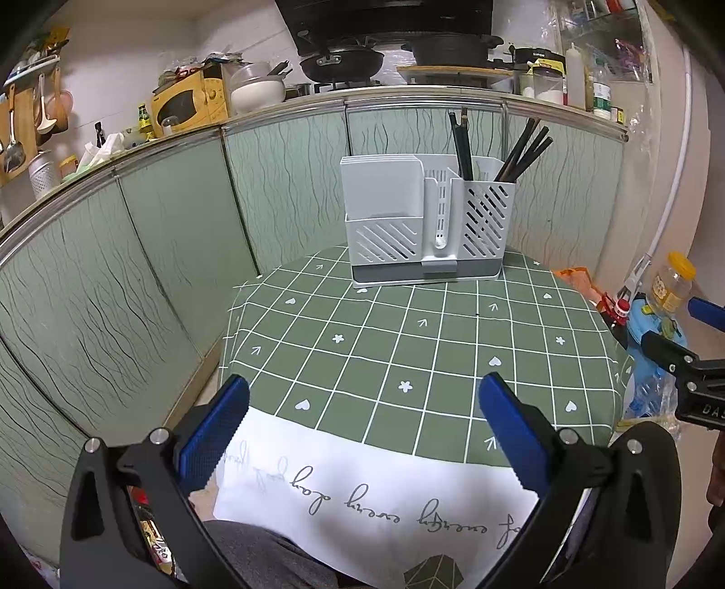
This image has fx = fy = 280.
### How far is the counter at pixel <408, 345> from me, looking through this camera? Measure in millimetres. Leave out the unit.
328

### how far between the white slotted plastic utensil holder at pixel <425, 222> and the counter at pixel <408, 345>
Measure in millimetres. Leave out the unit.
167

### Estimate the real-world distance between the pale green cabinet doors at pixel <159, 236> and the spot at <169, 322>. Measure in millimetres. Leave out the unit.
252

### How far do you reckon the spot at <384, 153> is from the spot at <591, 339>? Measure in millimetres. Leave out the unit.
702

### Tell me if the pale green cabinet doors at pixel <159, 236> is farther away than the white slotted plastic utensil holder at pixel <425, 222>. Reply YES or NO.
YES

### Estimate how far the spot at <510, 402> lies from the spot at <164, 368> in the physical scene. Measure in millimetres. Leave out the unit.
865

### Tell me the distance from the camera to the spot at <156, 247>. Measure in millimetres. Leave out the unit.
599

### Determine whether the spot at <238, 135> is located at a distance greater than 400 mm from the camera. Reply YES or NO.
YES

